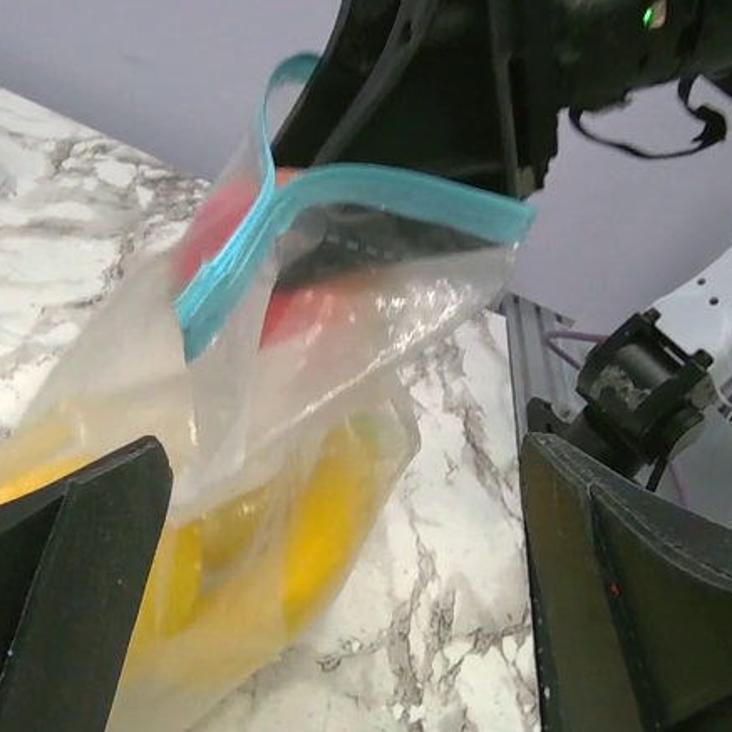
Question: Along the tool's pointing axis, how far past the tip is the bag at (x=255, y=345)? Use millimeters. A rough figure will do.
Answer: around 54 mm

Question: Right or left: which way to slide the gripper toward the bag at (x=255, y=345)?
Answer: left

